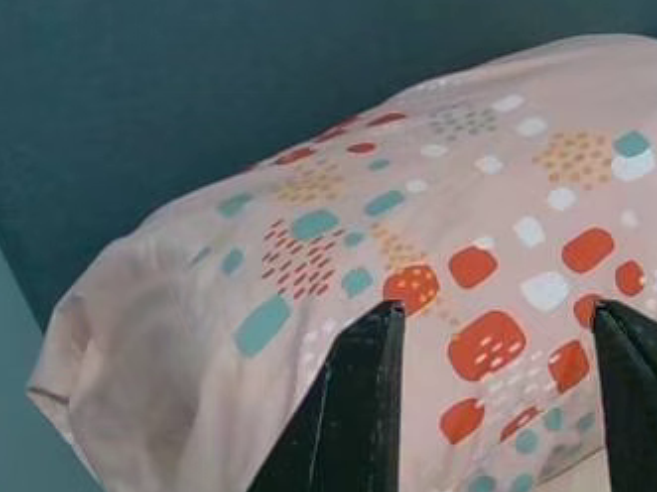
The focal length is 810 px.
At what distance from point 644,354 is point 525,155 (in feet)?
1.493

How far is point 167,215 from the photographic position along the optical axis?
583mm

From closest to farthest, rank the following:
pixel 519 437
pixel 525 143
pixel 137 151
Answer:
pixel 519 437, pixel 525 143, pixel 137 151

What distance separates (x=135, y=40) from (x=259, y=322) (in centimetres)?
28.2

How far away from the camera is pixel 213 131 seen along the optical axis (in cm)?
70.2

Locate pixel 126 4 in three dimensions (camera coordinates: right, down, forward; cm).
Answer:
(-14.9, -17.9, 61.8)

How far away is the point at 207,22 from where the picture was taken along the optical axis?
65.8 cm

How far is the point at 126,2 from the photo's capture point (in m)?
0.617

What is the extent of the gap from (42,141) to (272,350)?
0.951 ft

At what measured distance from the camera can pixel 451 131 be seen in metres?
0.562

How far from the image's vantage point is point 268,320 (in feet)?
1.520

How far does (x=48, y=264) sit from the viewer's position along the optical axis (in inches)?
26.93

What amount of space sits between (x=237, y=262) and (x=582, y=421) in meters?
0.225

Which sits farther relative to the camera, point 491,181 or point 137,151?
point 137,151

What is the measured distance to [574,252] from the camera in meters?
0.476

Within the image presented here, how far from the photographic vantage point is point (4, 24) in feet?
1.910

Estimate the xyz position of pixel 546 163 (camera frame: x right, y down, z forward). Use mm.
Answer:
(143, -54, 520)

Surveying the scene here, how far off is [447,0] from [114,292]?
0.423 meters

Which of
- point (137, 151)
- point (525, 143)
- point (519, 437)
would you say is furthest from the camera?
point (137, 151)

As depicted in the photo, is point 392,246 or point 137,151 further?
point 137,151

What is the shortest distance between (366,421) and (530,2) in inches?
32.49

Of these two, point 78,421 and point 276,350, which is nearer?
point 276,350

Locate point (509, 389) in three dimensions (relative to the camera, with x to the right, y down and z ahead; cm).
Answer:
(9.9, 7.9, 43.9)
